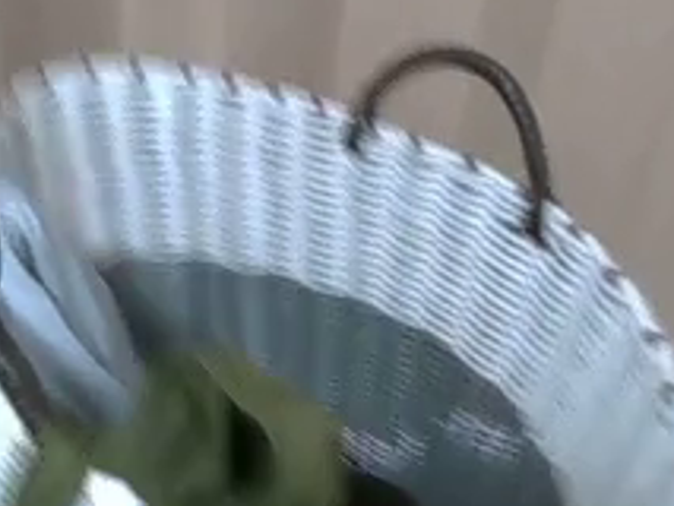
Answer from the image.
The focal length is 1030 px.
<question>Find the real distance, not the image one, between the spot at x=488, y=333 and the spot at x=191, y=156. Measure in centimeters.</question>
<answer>24.6 centimeters</answer>
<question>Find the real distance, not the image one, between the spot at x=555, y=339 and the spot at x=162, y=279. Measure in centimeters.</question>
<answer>31.4 centimeters</answer>
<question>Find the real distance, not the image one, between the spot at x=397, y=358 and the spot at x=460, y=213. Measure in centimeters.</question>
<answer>14.2 centimeters</answer>
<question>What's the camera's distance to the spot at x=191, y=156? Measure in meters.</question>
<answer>0.737 meters</answer>
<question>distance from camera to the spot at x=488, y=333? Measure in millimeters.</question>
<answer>676 millimeters</answer>
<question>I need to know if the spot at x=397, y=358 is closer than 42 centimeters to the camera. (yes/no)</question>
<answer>no</answer>
